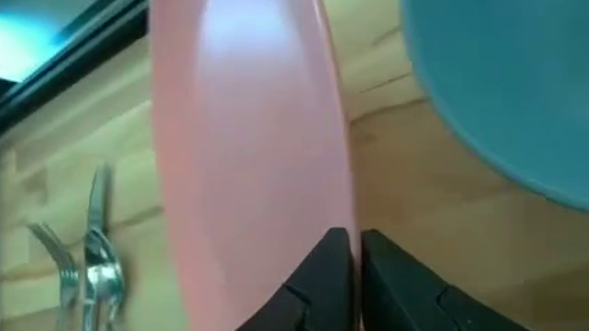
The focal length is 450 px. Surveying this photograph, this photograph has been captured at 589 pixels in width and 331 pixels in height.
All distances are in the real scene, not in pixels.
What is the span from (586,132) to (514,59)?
0.04 metres

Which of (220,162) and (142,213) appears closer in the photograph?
(220,162)

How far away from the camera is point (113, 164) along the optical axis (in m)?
0.36

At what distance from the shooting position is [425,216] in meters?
0.21

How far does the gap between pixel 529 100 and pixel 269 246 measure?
0.11 metres

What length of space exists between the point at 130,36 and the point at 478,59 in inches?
11.42

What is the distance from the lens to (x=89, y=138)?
388 millimetres

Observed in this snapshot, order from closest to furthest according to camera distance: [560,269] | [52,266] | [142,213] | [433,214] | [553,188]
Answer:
[553,188] → [560,269] → [433,214] → [142,213] → [52,266]

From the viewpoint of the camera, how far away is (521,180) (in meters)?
0.12

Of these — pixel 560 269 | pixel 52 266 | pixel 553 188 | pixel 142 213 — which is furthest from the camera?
pixel 52 266

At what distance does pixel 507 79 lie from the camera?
0.530 ft

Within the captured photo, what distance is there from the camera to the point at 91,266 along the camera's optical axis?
35.5 cm

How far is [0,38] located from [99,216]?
2.85 m

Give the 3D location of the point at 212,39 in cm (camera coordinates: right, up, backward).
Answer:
(-3.4, 5.3, -19.3)

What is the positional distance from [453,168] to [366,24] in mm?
92

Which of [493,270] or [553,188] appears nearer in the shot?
[553,188]

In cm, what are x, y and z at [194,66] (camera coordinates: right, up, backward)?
(-4.5, 4.5, -20.8)

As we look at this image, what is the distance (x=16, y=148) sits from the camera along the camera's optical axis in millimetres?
467

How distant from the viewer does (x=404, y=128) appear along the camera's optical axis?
22.0 centimetres

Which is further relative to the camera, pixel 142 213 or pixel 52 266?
pixel 52 266

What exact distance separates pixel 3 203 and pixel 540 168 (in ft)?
1.64

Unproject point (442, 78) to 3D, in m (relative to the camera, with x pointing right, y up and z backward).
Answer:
(0.048, 0.028, -0.144)

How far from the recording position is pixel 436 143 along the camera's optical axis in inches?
8.25
